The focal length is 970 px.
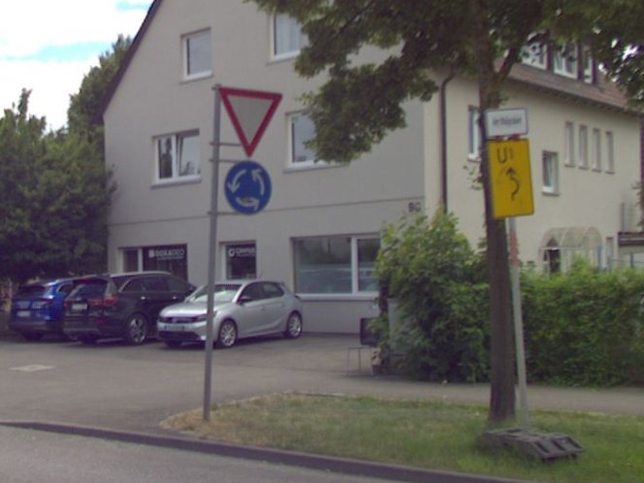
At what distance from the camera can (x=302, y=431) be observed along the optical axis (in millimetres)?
9510

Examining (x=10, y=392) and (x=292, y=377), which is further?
(x=292, y=377)

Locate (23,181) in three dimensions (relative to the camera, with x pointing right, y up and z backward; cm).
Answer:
(-819, 166, -2597)

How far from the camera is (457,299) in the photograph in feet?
47.4

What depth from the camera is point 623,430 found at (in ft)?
31.5

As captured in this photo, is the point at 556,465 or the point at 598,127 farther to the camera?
the point at 598,127

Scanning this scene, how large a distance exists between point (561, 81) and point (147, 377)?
18.0m

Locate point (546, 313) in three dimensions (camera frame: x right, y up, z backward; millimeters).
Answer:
(2995, -998, -14664)

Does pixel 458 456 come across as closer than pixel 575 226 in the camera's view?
Yes

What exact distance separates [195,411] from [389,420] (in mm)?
2346

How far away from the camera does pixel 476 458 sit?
8.27 m

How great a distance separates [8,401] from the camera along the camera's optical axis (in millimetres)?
12543

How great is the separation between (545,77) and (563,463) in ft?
71.5

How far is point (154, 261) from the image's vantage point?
93.4 feet

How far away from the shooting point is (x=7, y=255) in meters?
25.8

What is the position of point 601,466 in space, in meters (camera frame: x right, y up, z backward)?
(2.04, -1.67, -8.02)

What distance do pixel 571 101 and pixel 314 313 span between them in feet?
34.9

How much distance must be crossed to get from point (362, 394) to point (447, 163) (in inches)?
483

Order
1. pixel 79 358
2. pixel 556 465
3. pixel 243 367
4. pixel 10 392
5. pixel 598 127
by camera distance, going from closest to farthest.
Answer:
pixel 556 465
pixel 10 392
pixel 243 367
pixel 79 358
pixel 598 127

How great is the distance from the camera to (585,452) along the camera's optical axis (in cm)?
831

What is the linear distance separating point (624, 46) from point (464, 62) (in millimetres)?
1461

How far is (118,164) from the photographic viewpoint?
2865 centimetres

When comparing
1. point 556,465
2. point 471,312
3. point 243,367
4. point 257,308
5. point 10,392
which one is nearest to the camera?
point 556,465
